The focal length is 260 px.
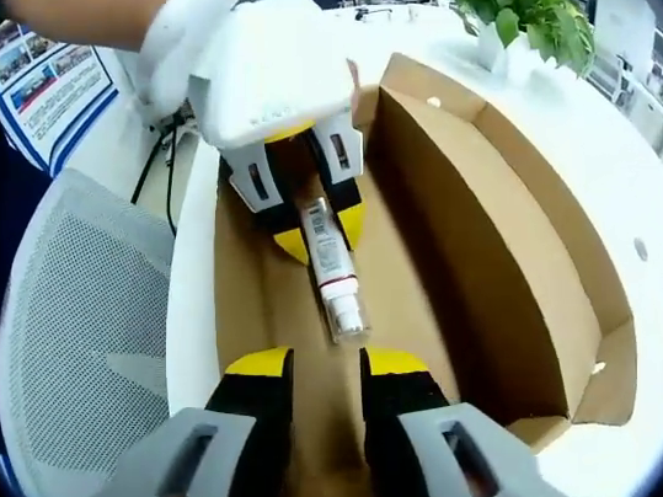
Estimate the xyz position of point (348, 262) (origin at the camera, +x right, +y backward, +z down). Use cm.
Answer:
(1.3, -18.9, 1.0)

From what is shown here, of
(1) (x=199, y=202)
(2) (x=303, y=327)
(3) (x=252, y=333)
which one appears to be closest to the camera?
(3) (x=252, y=333)

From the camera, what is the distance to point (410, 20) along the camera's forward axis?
0.695 metres

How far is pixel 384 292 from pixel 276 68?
6.85 inches

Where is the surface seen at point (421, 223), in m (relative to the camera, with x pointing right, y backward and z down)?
(0.078, -0.214, -0.021)

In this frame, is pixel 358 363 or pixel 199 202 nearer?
pixel 358 363

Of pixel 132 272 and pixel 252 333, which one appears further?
pixel 132 272

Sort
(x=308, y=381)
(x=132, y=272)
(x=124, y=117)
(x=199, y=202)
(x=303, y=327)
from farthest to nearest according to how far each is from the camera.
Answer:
1. (x=124, y=117)
2. (x=199, y=202)
3. (x=132, y=272)
4. (x=303, y=327)
5. (x=308, y=381)

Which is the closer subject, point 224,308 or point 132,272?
point 224,308

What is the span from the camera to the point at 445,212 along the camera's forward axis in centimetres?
17.1

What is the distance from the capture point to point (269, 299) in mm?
208

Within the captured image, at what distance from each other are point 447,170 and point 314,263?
0.385 feet

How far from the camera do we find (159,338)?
23.2cm

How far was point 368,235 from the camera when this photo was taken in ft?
0.756

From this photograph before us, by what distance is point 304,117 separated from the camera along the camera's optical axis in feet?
0.278

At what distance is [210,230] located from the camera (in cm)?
26.2

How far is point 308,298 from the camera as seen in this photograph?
0.208 metres

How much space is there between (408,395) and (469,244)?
0.114 m

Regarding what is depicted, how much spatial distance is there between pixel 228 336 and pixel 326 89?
0.396 ft

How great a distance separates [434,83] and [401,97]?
0.196 feet

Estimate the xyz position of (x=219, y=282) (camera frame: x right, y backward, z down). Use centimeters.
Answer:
(-5.9, -12.8, 1.9)

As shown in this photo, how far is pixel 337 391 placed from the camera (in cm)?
16.8

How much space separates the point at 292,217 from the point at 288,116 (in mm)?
102
